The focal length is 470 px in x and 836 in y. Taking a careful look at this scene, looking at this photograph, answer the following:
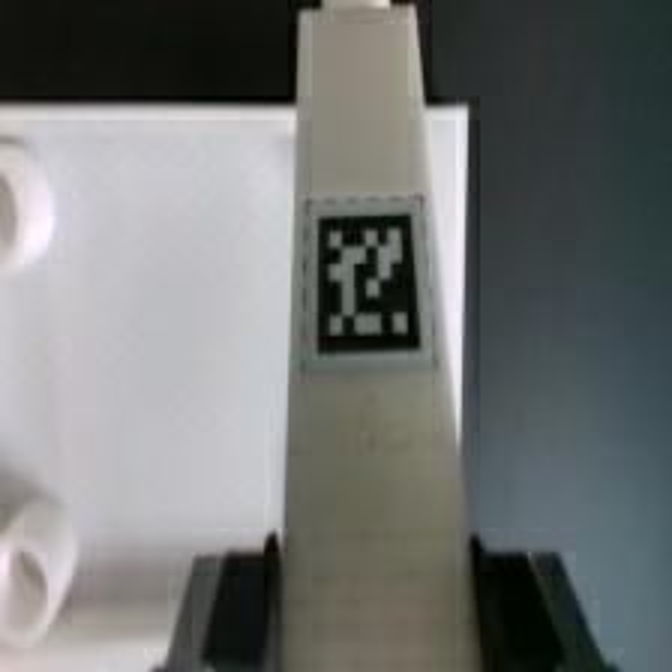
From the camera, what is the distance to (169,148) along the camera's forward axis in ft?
0.748

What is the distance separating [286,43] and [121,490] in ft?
0.500

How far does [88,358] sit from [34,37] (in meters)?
0.087

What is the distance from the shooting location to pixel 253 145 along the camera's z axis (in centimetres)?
23.2

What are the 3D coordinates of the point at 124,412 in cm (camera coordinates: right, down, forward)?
(-10.9, 2.3, 24.0)

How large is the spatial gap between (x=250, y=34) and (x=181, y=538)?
15.0 centimetres

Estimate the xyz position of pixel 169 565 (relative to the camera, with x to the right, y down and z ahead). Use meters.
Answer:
(-0.091, 0.070, 0.252)

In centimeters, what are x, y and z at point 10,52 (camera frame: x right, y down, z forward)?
(-15.3, -7.2, 21.8)

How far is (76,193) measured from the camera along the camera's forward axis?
0.227 meters

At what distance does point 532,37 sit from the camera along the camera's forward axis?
0.798 feet

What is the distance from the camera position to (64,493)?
24.2cm

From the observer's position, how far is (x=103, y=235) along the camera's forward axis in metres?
0.230

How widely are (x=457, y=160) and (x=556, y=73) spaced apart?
7.0 cm

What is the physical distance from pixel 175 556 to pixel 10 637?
0.251 ft

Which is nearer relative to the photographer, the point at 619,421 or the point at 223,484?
the point at 223,484

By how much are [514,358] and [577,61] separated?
9.3 cm

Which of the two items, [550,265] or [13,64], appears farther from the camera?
[550,265]

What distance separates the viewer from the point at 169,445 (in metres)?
0.245

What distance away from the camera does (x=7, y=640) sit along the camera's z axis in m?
0.225

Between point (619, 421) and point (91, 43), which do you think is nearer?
point (91, 43)

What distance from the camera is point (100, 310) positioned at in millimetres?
233
